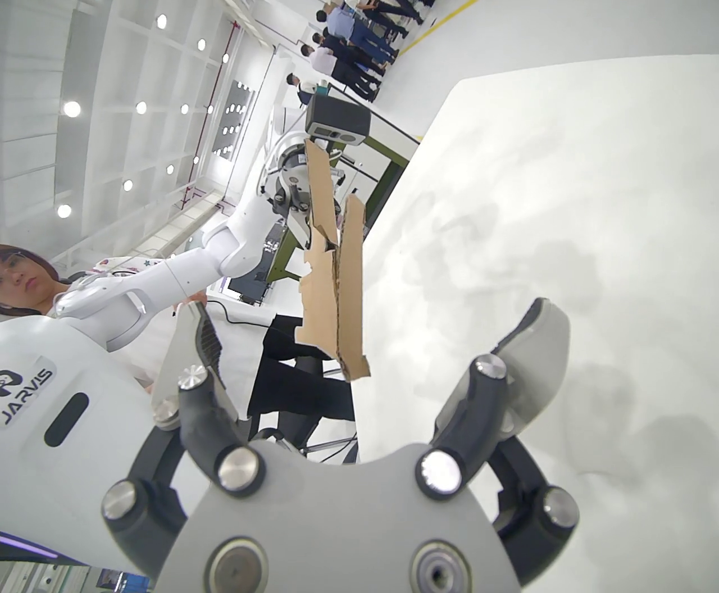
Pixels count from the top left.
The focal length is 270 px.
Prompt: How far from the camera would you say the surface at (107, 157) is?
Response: 421.9 cm.

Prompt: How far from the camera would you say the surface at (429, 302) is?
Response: 40.6 cm.

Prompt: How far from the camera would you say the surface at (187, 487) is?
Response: 35.3 cm.

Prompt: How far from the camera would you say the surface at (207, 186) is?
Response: 632.1 cm.

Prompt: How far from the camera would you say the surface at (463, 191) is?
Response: 41.6 cm.

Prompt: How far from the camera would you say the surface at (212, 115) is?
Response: 579.0 cm.

